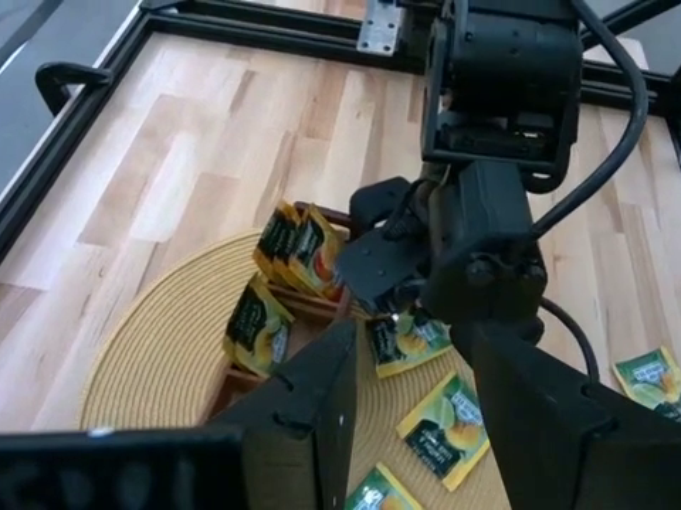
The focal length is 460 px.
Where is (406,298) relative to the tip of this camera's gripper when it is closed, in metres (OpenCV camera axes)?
(0.024, 0.009, 0.194)

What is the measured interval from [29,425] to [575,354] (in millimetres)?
470

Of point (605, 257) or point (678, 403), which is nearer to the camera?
point (678, 403)

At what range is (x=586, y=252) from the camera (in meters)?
0.480

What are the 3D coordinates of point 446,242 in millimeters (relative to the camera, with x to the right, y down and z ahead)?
(54, -6, 229)

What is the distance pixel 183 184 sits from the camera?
0.510 m

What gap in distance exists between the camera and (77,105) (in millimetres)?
544

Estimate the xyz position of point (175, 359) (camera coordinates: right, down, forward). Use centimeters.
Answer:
(-14.2, 9.0, 40.8)

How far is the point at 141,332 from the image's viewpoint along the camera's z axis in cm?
41.9

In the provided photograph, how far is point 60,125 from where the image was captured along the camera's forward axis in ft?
1.725

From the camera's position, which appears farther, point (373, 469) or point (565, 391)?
point (373, 469)

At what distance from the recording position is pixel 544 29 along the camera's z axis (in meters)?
0.214

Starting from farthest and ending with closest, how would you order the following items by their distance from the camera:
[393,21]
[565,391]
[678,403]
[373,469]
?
[393,21]
[678,403]
[373,469]
[565,391]

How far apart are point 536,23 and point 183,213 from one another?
383mm

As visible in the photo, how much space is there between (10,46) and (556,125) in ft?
7.666

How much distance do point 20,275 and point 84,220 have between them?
0.245ft

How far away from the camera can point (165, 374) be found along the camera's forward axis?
400mm

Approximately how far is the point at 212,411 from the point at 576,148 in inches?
20.34

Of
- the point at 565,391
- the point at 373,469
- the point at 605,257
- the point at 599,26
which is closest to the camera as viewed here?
the point at 565,391

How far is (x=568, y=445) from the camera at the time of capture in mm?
62

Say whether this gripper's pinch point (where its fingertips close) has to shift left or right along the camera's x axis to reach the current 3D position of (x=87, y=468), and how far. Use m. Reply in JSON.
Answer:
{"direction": "left", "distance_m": 0.040}

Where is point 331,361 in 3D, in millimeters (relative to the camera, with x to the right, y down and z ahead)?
(-1, 19, 81)

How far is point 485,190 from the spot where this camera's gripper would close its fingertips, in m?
0.133

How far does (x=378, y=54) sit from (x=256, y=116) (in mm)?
190

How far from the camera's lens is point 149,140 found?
0.541 m

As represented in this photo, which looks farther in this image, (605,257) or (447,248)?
(605,257)

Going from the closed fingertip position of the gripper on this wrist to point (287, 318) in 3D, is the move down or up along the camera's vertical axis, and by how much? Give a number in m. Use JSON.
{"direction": "down", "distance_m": 0.035}
